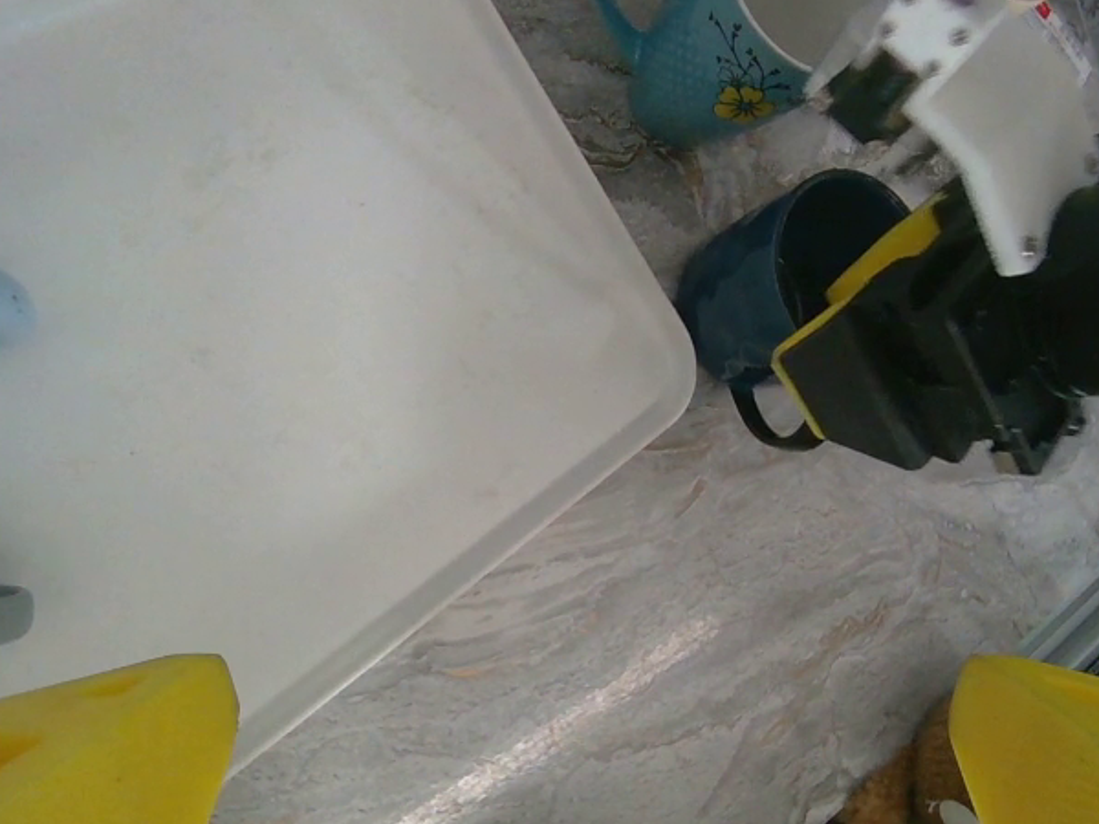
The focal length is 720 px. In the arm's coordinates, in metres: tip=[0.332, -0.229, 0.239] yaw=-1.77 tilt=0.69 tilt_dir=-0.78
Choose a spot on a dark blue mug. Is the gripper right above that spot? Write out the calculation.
Dark blue mug: pixel (759, 279)
Where the gripper would land: (372, 569)
Gap right in the image: about 0.142 m
Gap up in the image: about 0.119 m
Image right, in the arm's axes = (cos(yaw), sin(yaw)) = (cos(-1.77), sin(-1.77)) = (-0.198, -0.980)
Image up, in the arm's axes = (-sin(yaw), cos(yaw)) = (0.980, -0.198)
Move = gap right * image right + gap up * image up = 0.142 * (-0.198, -0.980) + 0.119 * (0.980, -0.198) = (0.089, -0.163) m
Target = tip + move = (0.332, -0.229) + (0.089, -0.163) = (0.421, -0.392) m
Distance to move = sqrt(0.089^2 + (-0.163)^2) = 0.186 m
Lined up (within 0.02 m)? 0.186 >= 0.02, so no
